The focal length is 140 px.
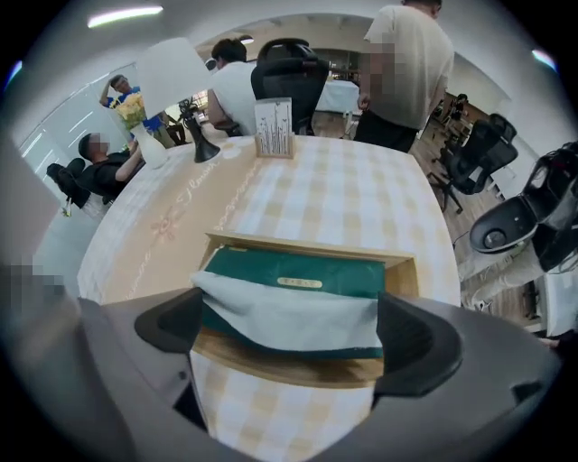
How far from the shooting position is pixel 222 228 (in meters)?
0.24

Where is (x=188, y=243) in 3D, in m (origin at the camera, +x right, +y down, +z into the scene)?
(-0.194, 0.029, 0.236)

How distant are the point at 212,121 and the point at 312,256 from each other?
108.1 centimetres

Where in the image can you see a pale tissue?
(289, 311)

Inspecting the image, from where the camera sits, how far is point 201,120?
3146mm

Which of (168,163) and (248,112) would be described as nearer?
(168,163)

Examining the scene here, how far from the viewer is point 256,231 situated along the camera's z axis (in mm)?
236

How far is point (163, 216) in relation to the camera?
0.925 feet

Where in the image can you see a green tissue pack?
(298, 272)

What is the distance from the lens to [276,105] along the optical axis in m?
0.25

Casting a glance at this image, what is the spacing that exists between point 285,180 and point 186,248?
0.820ft

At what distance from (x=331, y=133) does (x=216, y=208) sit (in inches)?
91.04

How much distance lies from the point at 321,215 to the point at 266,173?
0.17m

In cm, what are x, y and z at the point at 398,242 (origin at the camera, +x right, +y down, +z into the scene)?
(19.6, 2.4, 20.0)

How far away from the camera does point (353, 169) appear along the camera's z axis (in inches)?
11.83

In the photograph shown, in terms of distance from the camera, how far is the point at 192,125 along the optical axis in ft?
1.02

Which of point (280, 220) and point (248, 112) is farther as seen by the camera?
point (248, 112)

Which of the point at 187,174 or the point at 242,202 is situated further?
the point at 187,174

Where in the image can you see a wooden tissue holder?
(307,242)

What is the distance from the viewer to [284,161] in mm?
336
